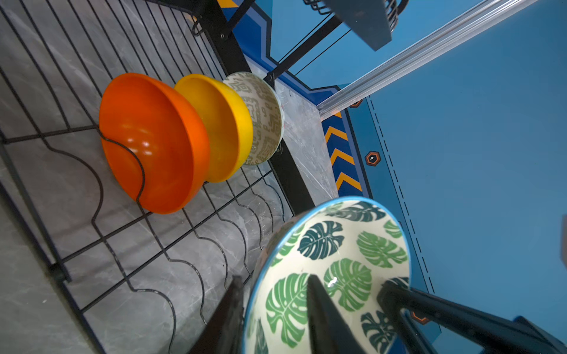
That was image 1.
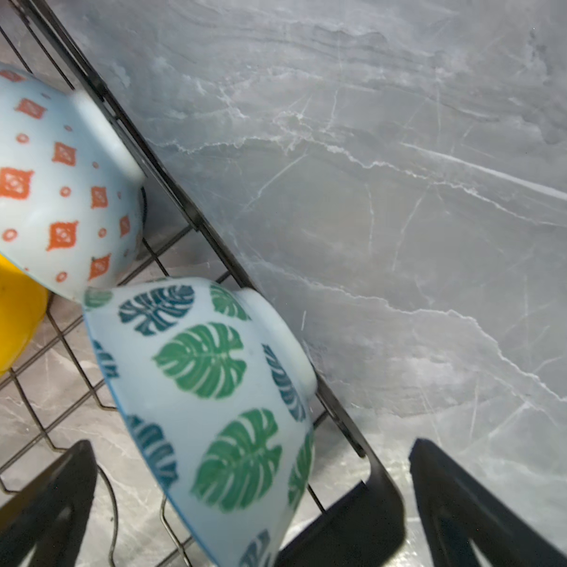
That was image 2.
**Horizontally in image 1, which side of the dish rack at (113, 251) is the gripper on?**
Right.

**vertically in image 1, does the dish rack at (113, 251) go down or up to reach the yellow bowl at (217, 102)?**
Up.

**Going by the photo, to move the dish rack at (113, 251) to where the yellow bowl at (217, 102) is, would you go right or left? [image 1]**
Right.

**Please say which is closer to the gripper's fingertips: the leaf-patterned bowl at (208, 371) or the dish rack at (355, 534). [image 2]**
The leaf-patterned bowl.

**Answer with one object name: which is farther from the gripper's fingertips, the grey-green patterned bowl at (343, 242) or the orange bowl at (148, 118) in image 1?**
The orange bowl.

